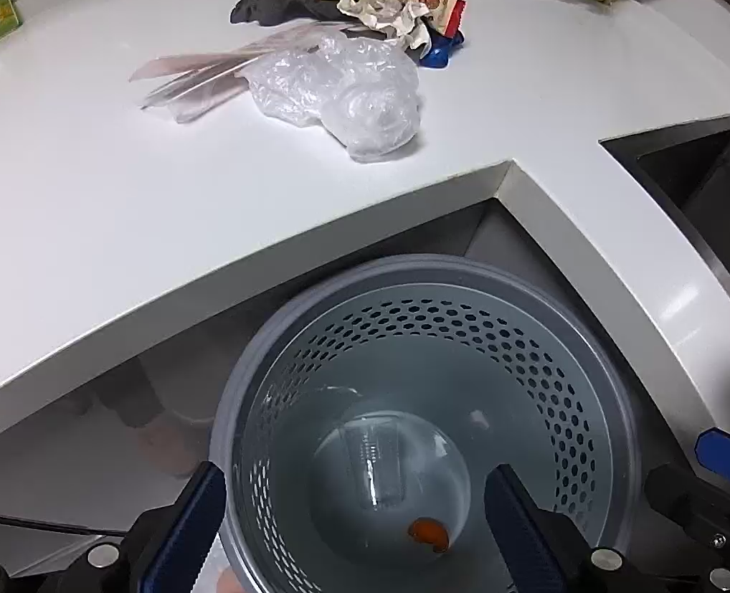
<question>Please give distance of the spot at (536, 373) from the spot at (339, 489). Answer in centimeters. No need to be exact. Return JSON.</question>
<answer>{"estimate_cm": 25}</answer>
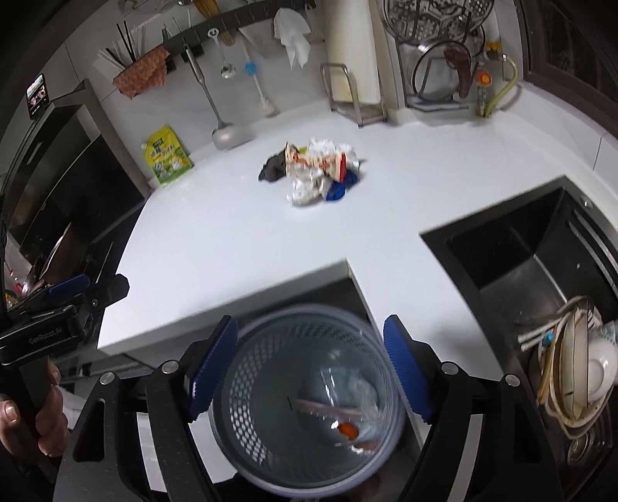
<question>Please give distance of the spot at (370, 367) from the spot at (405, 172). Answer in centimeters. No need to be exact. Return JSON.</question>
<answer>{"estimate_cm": 33}</answer>
